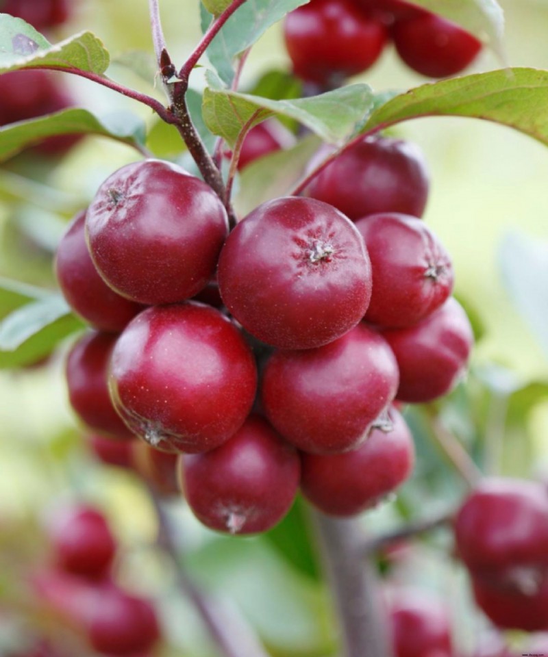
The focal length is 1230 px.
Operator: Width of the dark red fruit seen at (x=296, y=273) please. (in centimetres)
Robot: Approx. 3.5 centimetres.
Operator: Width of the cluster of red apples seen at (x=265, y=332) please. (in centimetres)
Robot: Approx. 9.1 centimetres.
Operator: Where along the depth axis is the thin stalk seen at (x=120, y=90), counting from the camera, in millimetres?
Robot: Approx. 273 millimetres.
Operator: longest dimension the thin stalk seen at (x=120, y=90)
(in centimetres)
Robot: Approx. 3.5 centimetres.
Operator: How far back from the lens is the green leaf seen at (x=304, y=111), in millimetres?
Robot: Approx. 249 millimetres.
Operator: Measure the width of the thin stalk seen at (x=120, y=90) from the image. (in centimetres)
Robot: Approx. 0.2 centimetres.
